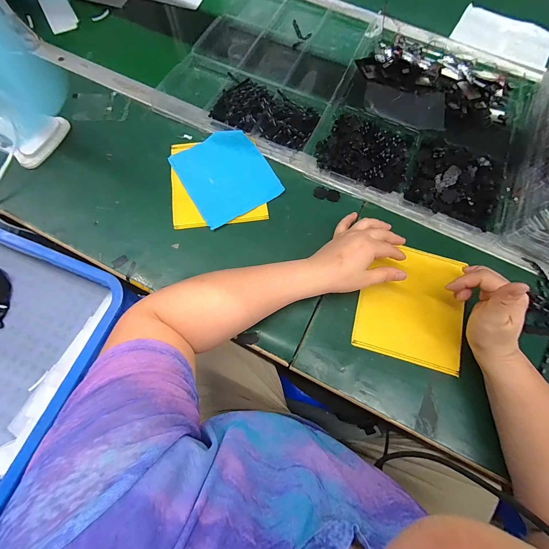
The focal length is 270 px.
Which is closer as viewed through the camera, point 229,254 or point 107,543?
point 107,543

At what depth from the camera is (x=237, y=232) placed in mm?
431

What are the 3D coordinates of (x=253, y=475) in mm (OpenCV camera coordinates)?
(-17, 156, 207)

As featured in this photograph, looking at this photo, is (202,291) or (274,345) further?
(274,345)

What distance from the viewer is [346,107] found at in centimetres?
50.5

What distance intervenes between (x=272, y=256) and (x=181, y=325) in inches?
6.97

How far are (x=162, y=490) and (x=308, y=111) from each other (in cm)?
56.6

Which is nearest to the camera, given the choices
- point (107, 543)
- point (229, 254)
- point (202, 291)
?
point (107, 543)

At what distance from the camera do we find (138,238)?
42.3 cm

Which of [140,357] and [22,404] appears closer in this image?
[140,357]

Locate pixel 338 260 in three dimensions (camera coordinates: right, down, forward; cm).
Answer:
(8.0, -1.7, 33.0)

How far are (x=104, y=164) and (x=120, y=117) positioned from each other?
107mm

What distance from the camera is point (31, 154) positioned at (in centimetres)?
44.5

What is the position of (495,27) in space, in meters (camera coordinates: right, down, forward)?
(0.526, -0.585, 0.632)

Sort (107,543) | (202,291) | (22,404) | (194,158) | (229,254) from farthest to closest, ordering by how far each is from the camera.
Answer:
(22,404) > (194,158) > (229,254) > (202,291) > (107,543)

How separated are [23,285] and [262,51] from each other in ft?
2.447

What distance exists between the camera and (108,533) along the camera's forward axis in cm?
12.0

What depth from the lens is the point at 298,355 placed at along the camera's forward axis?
0.372m

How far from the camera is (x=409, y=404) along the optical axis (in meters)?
0.354

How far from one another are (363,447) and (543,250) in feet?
1.599

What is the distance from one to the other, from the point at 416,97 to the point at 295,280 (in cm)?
46.6

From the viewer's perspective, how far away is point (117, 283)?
434 mm

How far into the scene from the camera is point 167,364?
0.829ft
